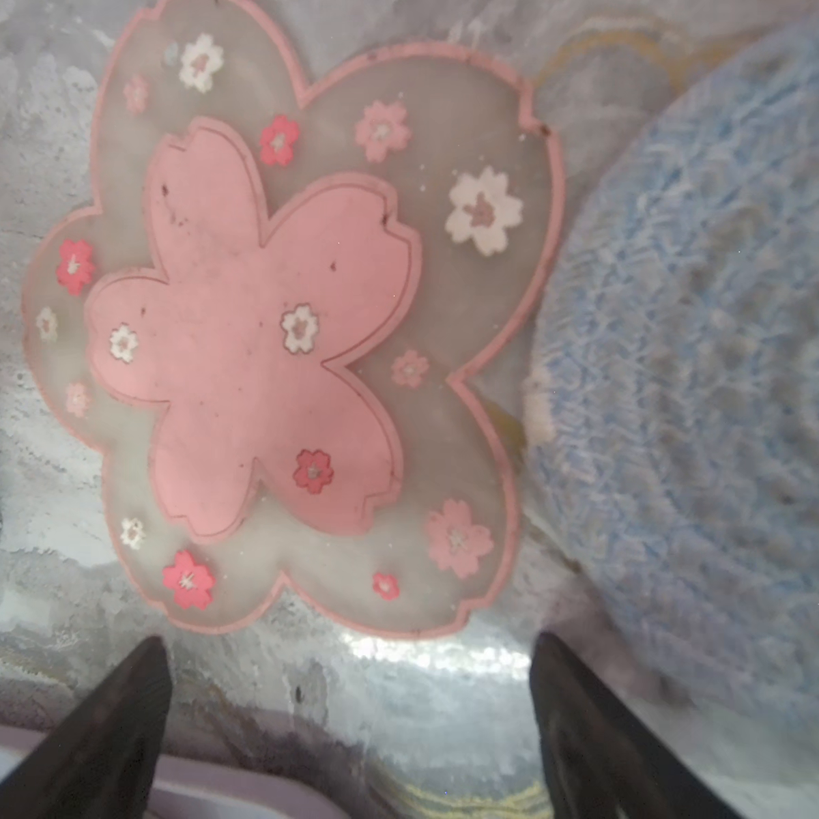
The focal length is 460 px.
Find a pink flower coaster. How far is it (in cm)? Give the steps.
Pixel: (284, 288)
Opposite edges: (242, 624), (315, 84)
Apparent size = sqrt((315 - 242)**2 + (624 - 84)**2) = 545 px
Actual size ~ 12.9 cm
Distance = focal length * actual size / apparent size = 460 * 12.9 / 545 = 10.9 cm
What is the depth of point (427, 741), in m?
0.11
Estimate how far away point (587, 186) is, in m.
0.08
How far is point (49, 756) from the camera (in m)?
0.07
